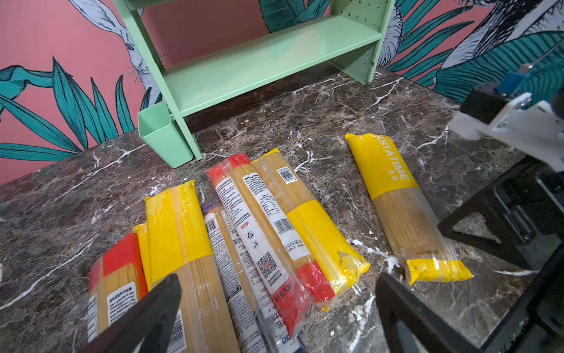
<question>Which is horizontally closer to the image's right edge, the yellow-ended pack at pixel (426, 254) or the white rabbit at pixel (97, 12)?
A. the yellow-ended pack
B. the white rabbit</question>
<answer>A</answer>
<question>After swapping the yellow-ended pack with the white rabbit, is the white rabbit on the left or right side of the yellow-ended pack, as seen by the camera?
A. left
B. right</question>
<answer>B</answer>
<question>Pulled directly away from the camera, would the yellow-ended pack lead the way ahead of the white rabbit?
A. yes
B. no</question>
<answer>B</answer>
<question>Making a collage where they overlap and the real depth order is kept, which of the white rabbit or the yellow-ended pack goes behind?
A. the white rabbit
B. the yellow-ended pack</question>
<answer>A</answer>
